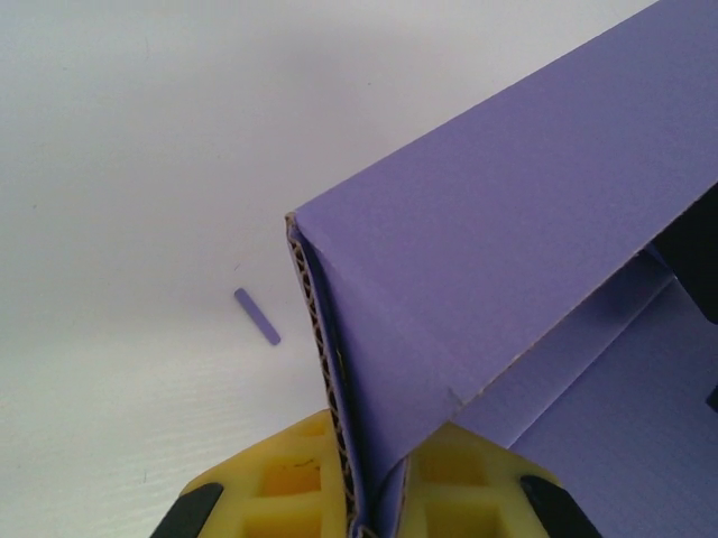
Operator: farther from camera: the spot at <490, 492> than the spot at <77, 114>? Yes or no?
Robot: No.
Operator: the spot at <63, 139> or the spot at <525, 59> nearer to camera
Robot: The spot at <63, 139>.
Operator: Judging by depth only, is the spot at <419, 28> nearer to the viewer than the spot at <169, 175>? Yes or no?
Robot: No.
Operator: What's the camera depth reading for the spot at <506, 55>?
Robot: Roughly 0.371 m.
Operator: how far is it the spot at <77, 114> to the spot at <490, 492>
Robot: Roughly 0.254 m.
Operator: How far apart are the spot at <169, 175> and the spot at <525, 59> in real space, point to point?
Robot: Roughly 0.316 m.
